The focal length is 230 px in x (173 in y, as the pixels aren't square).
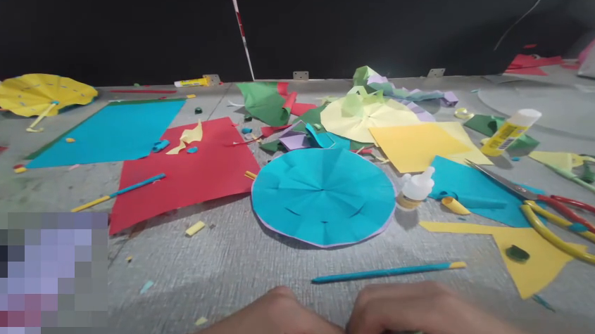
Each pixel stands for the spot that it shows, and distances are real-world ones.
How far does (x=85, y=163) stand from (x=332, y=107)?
1.669 feet

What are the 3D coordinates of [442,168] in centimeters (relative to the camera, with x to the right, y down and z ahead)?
(23.2, 0.3, 36.1)

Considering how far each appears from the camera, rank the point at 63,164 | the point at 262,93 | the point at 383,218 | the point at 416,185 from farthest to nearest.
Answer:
the point at 262,93
the point at 63,164
the point at 383,218
the point at 416,185

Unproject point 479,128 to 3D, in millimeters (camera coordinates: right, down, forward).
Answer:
(375, -107, 454)

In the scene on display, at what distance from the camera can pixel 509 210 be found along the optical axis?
304mm

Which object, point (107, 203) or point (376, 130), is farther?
point (376, 130)

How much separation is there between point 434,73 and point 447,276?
30.41 inches

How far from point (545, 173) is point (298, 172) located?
15.42 inches

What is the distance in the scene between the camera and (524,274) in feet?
0.810

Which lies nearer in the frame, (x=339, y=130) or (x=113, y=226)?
(x=113, y=226)

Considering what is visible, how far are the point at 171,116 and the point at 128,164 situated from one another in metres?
0.204

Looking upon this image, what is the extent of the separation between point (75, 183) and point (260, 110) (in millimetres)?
376

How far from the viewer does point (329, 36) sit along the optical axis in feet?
5.509

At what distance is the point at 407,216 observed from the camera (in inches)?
11.93

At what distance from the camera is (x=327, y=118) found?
482 mm

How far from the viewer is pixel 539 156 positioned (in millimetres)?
384

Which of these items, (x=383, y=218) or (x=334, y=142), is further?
(x=334, y=142)

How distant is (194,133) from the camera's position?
46.0 centimetres

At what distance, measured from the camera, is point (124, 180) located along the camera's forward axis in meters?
0.377

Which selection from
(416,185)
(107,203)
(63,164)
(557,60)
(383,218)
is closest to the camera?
(416,185)

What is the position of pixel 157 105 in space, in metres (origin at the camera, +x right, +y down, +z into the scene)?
(-0.376, -0.222, 0.603)

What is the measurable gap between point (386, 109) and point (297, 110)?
204mm

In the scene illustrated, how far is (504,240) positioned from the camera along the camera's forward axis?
274 millimetres
